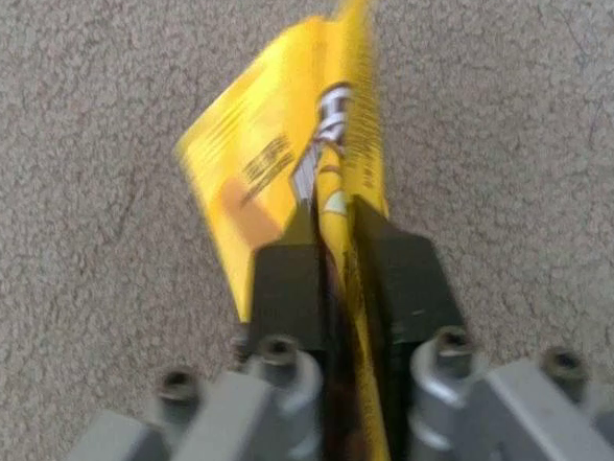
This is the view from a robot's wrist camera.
Question: Tell me which of the surface at (211,455) and the crumpled yellow wrapper @ (288,153) is more distant from the lens.
Answer: the crumpled yellow wrapper @ (288,153)

Question: How far does the camera sit from the surface at (525,138)?
Answer: around 6.3 inches

Question: Measure the crumpled yellow wrapper @ (288,153) to the surface at (461,355), straight line.
Answer: around 2.5 inches

Question: From the camera, how far is the surface at (95,14)?
Answer: around 7.2 inches

Question: Is the surface at (96,372) farther from the camera than the surface at (44,30), or is it the other way around?
Answer: the surface at (44,30)

